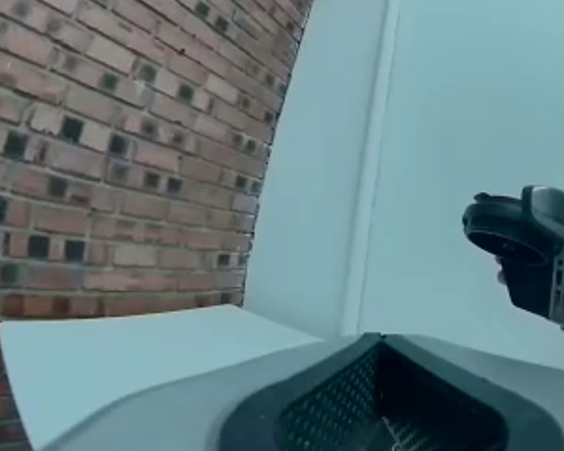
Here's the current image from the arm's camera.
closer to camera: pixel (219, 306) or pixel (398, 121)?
pixel (398, 121)
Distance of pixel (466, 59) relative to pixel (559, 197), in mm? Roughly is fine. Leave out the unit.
657
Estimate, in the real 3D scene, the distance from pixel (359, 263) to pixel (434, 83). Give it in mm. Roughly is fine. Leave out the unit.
516
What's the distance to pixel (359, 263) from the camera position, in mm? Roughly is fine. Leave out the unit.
692
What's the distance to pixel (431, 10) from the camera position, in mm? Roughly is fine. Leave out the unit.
625
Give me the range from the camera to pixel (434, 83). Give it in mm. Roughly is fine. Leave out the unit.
607
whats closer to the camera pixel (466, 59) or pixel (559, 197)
pixel (559, 197)
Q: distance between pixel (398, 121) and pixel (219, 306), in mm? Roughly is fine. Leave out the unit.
736
